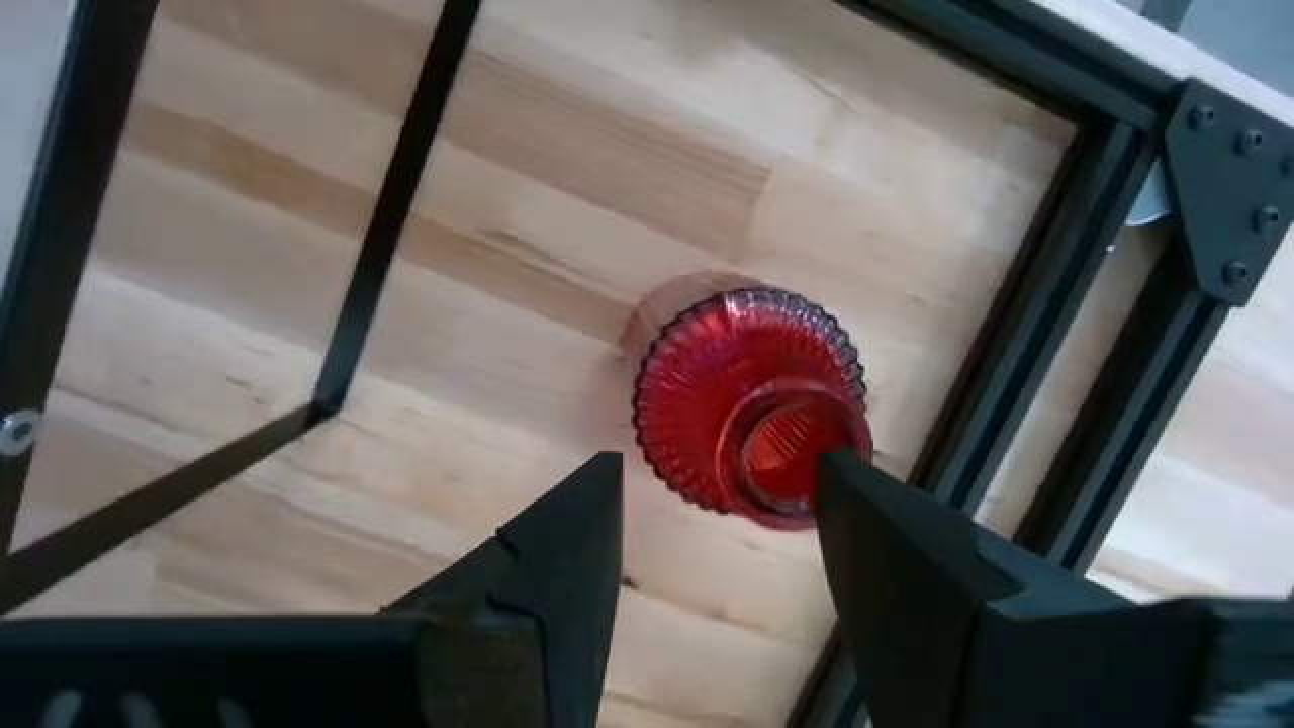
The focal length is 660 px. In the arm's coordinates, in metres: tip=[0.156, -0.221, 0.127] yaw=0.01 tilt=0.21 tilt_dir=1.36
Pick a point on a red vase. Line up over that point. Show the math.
Red vase: pixel (753, 405)
Going straight down, the gripper lands at: (710, 446)
Gap right in the image: about 0.008 m
Gap up in the image: about 0.008 m
Image right, in the arm's axes = (cos(yaw), sin(yaw)) = (cos(0.01), sin(0.01)) = (1.000, 0.010)
Image up, in the arm's axes = (-sin(yaw), cos(yaw)) = (-0.010, 1.000)
Move = gap right * image right + gap up * image up = 0.008 * (1.000, 0.010) + 0.008 * (-0.010, 1.000) = (0.008, 0.008) m
Goal = tip + move = (0.156, -0.221) + (0.008, 0.008) = (0.164, -0.213) m
Distance to move = sqrt(0.008^2 + 0.008^2) = 0.011 m
Lined up before moving (within 0.02 m)? 0.011 < 0.02, so yes
